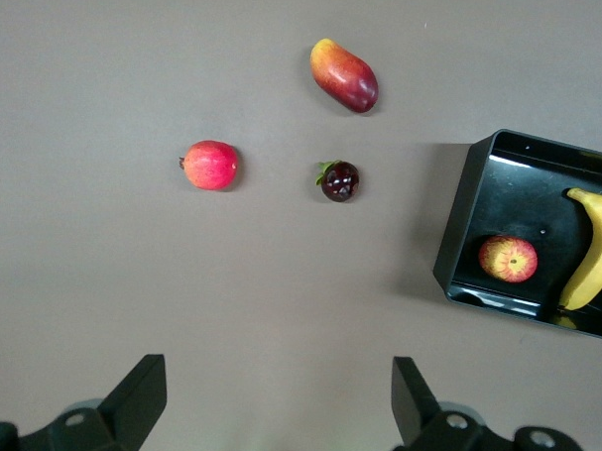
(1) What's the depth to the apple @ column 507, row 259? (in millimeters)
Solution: 555
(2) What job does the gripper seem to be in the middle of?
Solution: Sorting fruit into a container
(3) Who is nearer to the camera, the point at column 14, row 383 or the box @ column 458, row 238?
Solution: box @ column 458, row 238
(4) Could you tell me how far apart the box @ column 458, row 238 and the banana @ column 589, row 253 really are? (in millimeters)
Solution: 240
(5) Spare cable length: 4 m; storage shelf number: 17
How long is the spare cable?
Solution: The spare cable is 4 m long.
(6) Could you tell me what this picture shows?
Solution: A two-fingered gripper is held above a mango, a pomegranate and a small dark round item with a green top, beside a black tray with an apple and a banana in it.
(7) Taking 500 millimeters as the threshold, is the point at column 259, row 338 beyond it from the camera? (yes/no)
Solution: yes
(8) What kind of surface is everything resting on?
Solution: A plain grey surface
